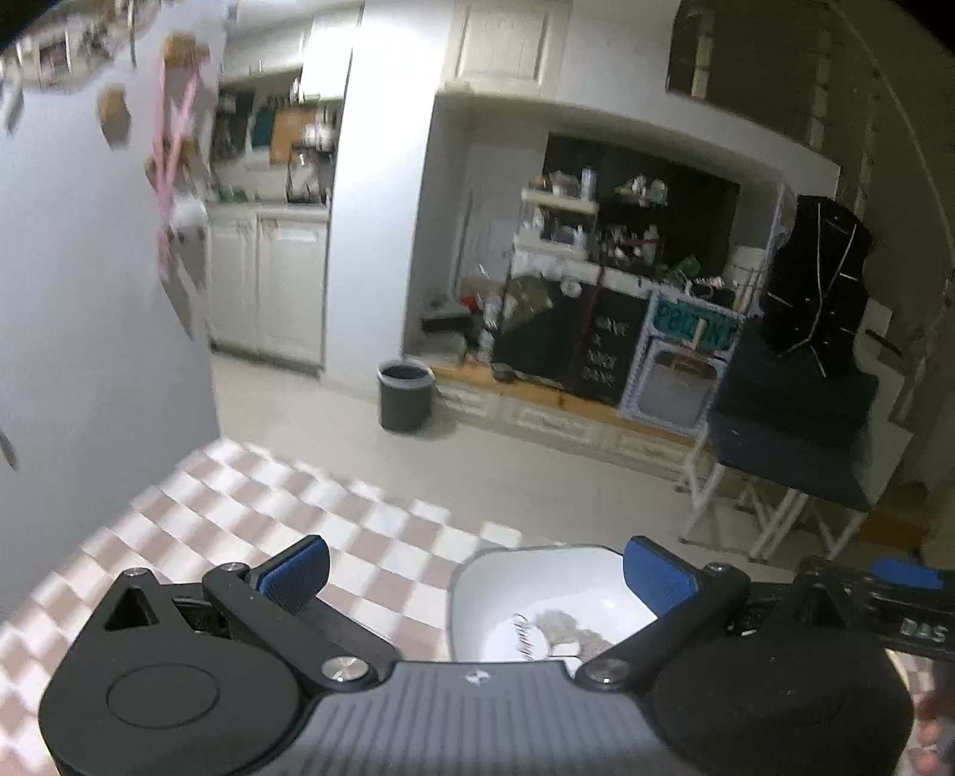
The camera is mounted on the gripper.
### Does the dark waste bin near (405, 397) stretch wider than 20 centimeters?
yes

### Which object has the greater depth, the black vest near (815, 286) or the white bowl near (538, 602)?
the black vest

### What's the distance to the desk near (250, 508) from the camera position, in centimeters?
about 42.4 centimeters

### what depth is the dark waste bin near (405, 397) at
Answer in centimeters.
about 182.5 centimeters

